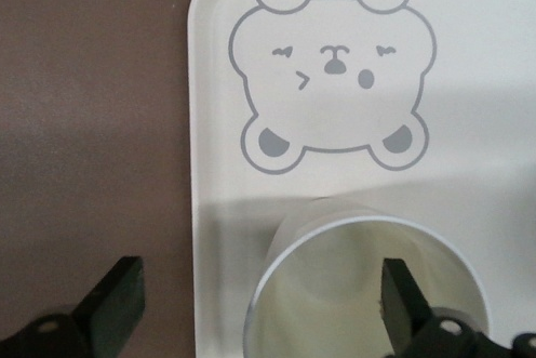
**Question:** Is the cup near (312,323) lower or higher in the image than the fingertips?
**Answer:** lower

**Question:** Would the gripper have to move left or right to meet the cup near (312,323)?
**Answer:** right

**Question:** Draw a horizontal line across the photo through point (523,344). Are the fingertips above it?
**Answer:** yes

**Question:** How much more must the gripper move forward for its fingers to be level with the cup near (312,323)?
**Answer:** 0.034 meters

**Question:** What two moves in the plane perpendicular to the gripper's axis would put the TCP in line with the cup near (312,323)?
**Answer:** right by 0.022 meters; down by 0.037 meters

